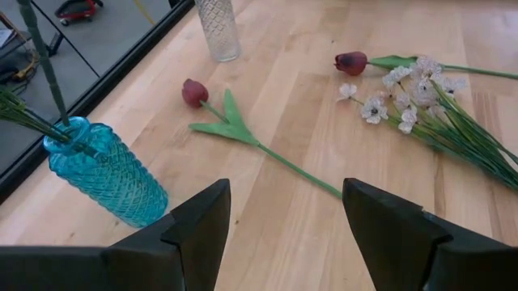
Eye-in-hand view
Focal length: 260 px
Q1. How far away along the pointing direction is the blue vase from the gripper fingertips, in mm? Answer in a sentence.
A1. The gripper's remaining advance to be level with the blue vase is 92 mm.

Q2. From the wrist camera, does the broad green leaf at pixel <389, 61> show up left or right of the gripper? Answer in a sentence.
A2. The broad green leaf at pixel <389, 61> lies to the gripper's right.

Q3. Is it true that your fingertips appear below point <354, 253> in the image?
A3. No.

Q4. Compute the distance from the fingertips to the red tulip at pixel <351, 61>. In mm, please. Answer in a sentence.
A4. The red tulip at pixel <351, 61> lies roughly 324 mm from the fingertips.

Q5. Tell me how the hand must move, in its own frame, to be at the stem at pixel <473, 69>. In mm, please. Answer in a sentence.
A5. Measured from the fingertips in the gripper frame, the stem at pixel <473, 69> lies 293 mm to the right, 34 mm up and 291 mm forward.

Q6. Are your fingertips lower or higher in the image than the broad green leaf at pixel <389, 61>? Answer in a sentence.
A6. In the image, the fingertips appear lower than the broad green leaf at pixel <389, 61>.

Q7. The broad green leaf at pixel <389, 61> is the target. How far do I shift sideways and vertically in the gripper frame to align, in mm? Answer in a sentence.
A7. Move the gripper 172 mm to the right and 44 mm up.

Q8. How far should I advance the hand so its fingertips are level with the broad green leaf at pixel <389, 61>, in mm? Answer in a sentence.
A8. Along where the gripper points, the separation between its tips and the broad green leaf at pixel <389, 61> is 296 mm.

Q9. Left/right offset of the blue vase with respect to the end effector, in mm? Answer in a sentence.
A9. The TCP must translate sideways to align with the blue vase, by 143 mm to the left.

